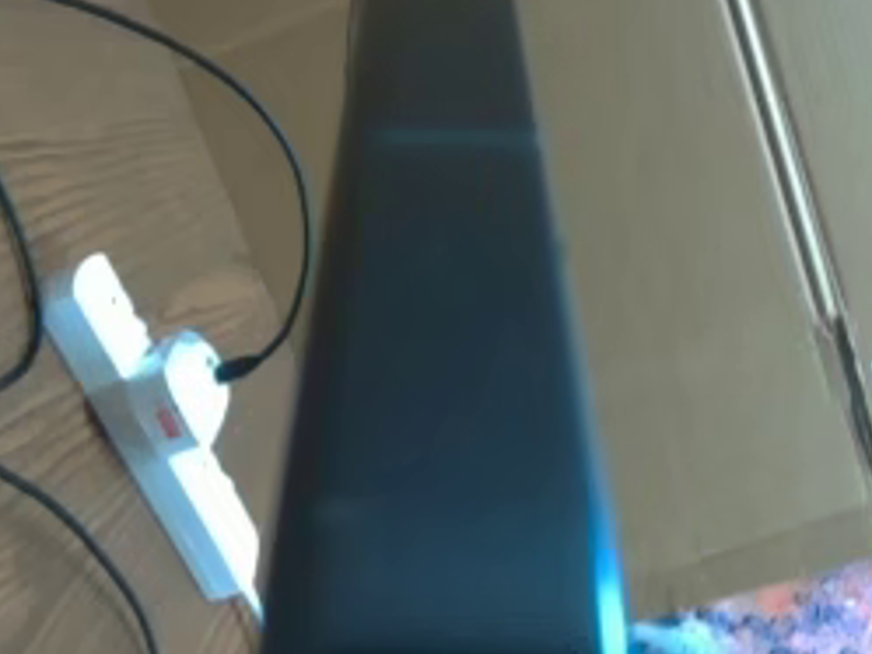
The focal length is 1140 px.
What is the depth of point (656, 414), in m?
0.974
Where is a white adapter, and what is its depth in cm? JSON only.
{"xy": [148, 382], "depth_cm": 57.3}
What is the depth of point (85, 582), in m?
0.524
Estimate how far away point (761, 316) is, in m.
0.939
